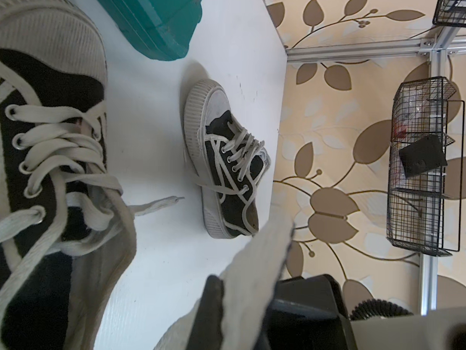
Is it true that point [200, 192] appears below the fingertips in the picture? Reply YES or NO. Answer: NO
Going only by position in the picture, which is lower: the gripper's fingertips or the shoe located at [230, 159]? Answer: the gripper's fingertips
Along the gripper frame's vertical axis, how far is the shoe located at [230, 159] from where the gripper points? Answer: down 3.5 inches
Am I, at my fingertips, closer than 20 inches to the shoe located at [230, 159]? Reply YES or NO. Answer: YES
